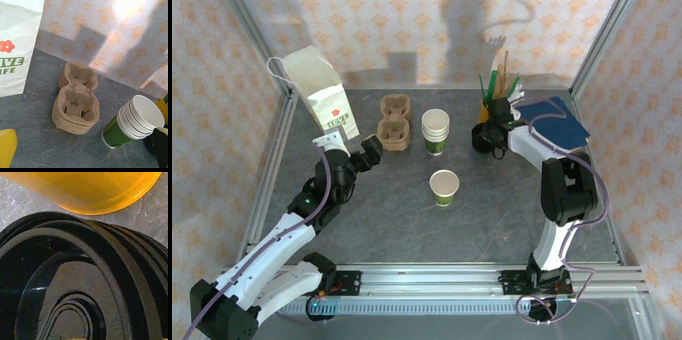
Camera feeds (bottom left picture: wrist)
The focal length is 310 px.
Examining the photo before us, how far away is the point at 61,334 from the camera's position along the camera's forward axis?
4.87 inches

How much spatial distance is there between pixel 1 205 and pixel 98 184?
101 millimetres

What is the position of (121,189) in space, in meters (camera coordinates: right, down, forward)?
(0.019, -0.034, 0.153)

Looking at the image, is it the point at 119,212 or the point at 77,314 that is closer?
the point at 77,314

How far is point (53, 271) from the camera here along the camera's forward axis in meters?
0.131

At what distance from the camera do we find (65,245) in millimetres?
118

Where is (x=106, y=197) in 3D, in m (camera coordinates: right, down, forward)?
(0.012, -0.030, 0.155)

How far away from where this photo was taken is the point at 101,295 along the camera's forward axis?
11.5 centimetres

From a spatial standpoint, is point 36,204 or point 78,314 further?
point 36,204

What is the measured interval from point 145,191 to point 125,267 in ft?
0.306

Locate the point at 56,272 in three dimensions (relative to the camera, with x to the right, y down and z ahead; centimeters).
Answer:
(-1.1, 0.7, 13.0)

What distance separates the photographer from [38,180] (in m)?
0.122

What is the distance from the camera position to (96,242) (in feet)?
0.319

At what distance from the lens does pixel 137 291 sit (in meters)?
0.086

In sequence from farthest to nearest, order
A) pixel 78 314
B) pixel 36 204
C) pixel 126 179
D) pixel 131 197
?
pixel 36 204 → pixel 131 197 → pixel 126 179 → pixel 78 314

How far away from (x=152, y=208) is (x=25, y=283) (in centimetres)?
8.4

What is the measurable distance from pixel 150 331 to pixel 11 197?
0.517ft

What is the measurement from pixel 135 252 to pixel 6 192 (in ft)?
0.453

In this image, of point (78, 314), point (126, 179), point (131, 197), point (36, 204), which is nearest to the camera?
point (78, 314)

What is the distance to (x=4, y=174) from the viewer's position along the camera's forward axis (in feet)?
0.398

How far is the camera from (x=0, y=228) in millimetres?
213

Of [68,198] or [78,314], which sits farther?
[68,198]
